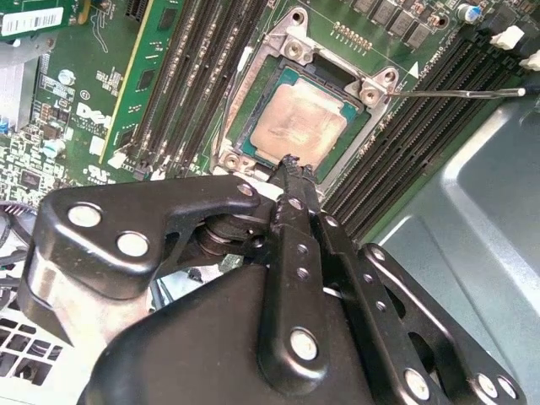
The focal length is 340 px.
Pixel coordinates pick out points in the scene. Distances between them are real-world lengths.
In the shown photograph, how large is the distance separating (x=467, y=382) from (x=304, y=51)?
5.74 inches

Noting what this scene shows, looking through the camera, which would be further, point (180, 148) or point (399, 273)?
point (180, 148)

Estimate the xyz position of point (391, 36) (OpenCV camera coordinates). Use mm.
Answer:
(60, -80, 162)

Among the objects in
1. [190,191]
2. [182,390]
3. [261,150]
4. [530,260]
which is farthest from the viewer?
[261,150]

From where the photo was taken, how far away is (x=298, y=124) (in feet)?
0.59

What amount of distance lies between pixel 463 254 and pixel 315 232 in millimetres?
95

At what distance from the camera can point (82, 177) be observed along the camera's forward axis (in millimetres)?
211

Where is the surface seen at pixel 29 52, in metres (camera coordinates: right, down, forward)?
(-0.095, -0.059, 0.132)

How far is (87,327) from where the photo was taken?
0.06 metres

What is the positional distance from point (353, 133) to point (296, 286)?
13.6cm

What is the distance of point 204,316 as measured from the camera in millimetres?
64

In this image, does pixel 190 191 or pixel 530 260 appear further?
pixel 530 260

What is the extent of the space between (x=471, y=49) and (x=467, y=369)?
0.15 metres

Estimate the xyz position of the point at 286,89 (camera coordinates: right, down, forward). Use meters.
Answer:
(0.009, -0.057, 0.171)

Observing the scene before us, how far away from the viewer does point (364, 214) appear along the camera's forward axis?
222 mm

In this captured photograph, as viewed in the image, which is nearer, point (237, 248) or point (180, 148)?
point (237, 248)

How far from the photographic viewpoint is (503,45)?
149mm

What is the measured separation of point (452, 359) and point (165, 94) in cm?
16.8

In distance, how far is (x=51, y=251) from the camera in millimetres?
62

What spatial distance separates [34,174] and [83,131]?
1.98 inches

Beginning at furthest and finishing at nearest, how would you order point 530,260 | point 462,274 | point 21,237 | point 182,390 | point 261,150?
point 21,237 > point 261,150 > point 462,274 > point 530,260 > point 182,390

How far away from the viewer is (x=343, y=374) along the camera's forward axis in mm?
68

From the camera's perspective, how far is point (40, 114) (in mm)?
188
